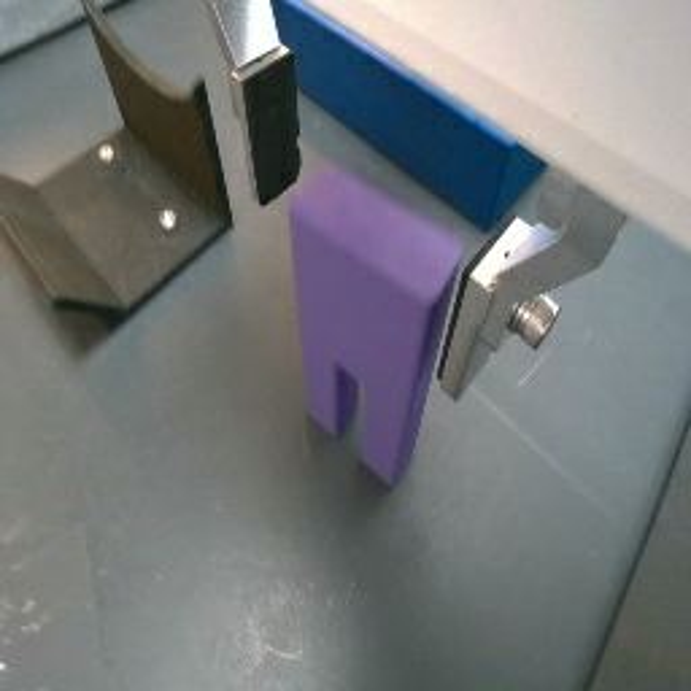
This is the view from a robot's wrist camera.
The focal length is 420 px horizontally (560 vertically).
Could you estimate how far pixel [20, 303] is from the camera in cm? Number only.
24.5

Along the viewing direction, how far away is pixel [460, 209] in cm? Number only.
27.4

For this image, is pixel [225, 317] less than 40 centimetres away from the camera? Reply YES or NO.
YES

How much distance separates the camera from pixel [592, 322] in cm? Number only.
23.5

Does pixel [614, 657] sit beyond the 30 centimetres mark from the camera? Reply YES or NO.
NO

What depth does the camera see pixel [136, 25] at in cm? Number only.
39.3

